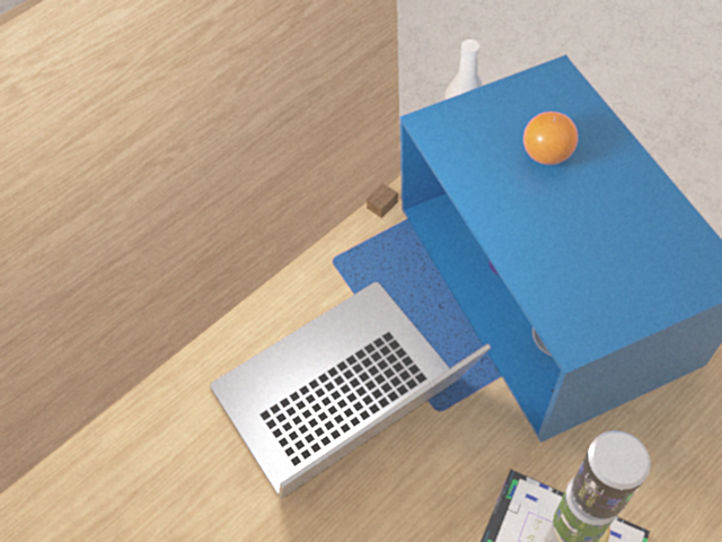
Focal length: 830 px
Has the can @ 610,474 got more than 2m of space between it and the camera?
No.
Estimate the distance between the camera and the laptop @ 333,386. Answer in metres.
The camera depth at the laptop @ 333,386 is 1.39m.
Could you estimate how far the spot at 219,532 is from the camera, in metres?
The spot at 219,532 lies at roughly 1.28m from the camera.
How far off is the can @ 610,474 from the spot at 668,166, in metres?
The 3D distance between the spot at 668,166 and the can @ 610,474 comes to 2.05m.
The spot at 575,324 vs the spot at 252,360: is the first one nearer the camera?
Yes.
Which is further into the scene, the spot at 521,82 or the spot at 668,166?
Of the spot at 521,82 and the spot at 668,166, the one sitting further away is the spot at 668,166.
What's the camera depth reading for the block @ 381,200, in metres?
The z-distance from the camera to the block @ 381,200 is 1.57m.
